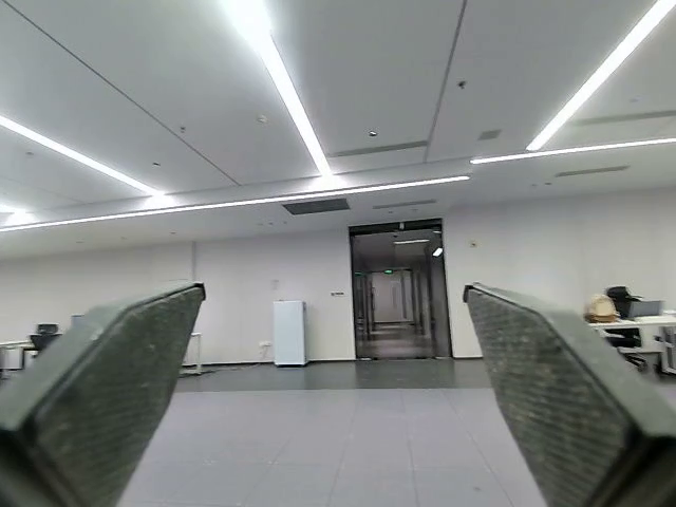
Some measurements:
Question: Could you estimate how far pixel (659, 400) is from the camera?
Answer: 6.3 centimeters.

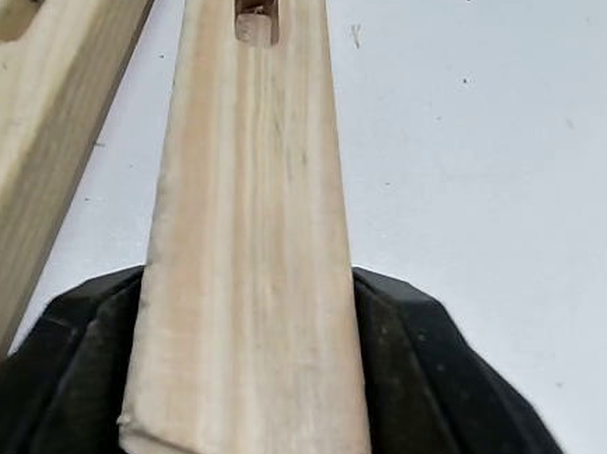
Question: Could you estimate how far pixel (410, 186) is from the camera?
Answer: 11.4 centimeters.

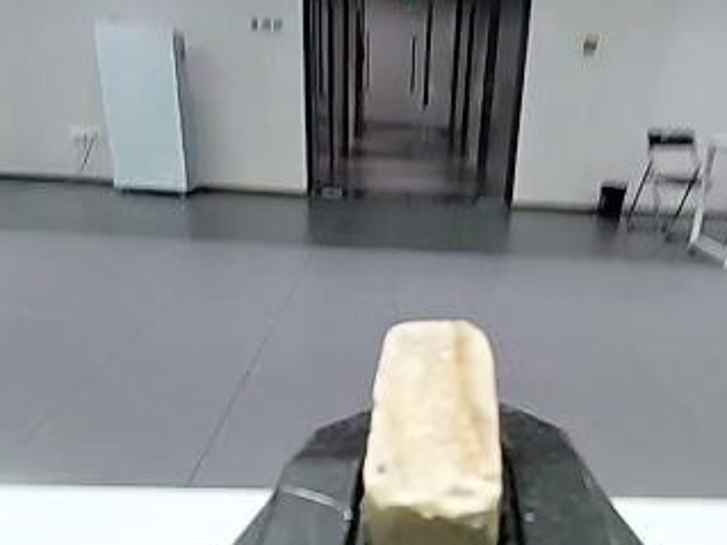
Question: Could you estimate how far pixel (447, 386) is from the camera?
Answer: 8.1 centimeters.

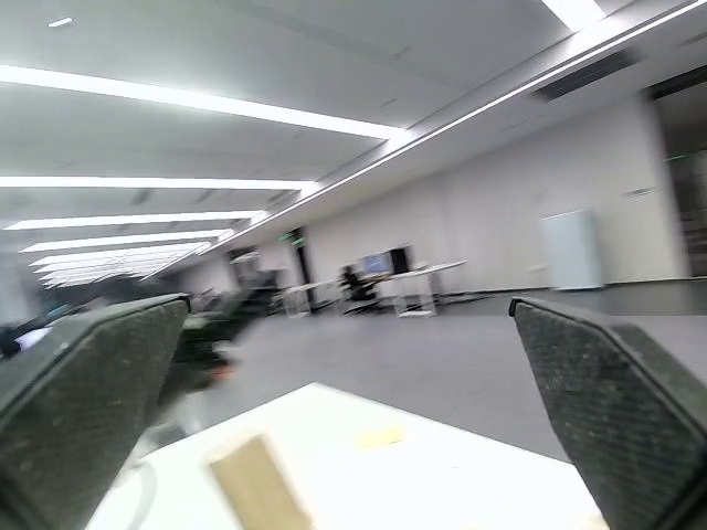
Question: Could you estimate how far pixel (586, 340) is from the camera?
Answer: 7.1 centimeters.

